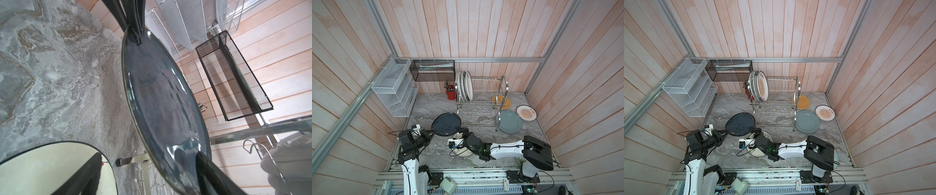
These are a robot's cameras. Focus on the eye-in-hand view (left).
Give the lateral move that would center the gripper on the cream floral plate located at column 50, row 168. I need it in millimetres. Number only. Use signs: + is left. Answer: 135
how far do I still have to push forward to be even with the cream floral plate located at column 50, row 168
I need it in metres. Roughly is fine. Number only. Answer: 0.03
